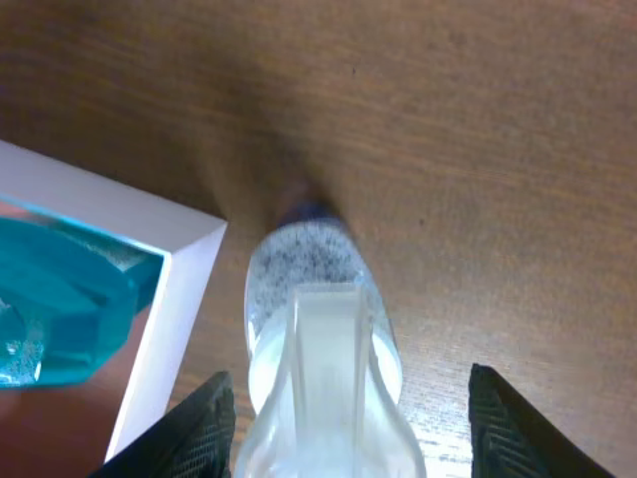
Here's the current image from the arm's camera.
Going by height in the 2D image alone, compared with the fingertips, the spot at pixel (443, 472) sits lower.
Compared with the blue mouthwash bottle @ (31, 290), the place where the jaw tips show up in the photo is lower.
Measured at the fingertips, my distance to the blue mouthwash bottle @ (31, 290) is 8 centimeters.
